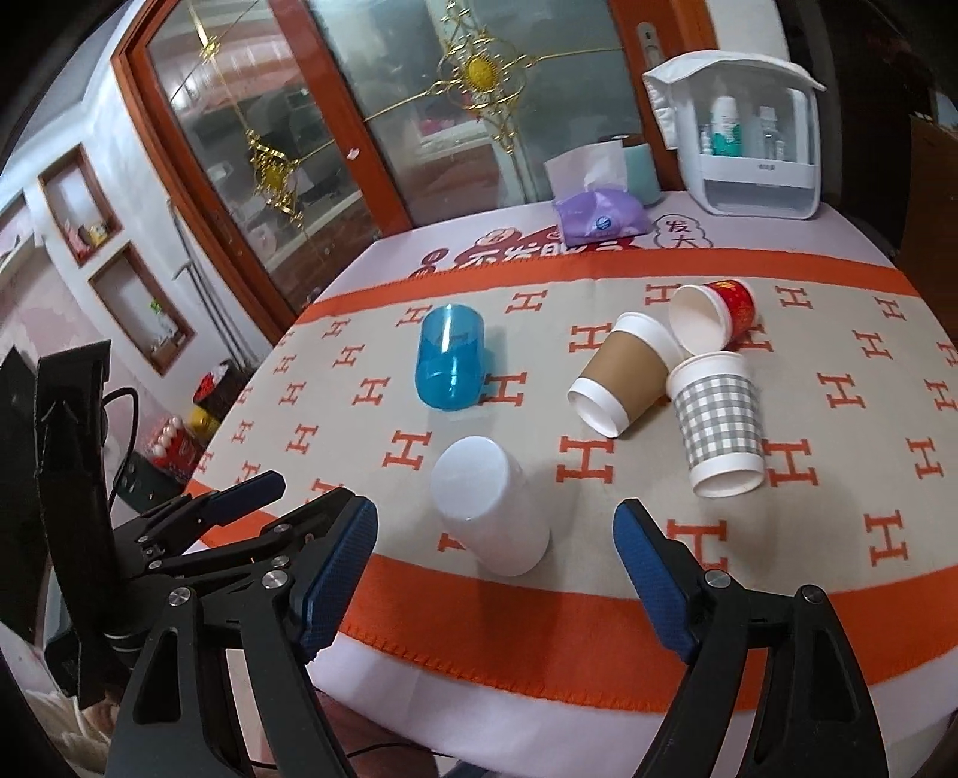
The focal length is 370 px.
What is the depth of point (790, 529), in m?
0.19
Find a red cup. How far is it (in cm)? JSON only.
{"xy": [713, 314], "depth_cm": 27.1}
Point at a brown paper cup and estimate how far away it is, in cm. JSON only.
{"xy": [623, 379], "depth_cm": 25.9}
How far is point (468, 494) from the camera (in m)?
0.19
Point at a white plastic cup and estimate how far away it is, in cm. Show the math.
Position in the image: (480, 487)
Edge pixels: (444, 528), (528, 489)
Size in the image = √((528 − 444)² + (528 − 489)²) = 93 px
True size ≈ 5.2 cm
Distance = focal length × true size ÷ size in the image = 370 × 5.2 ÷ 93 = 20.7 cm
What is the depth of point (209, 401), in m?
1.17
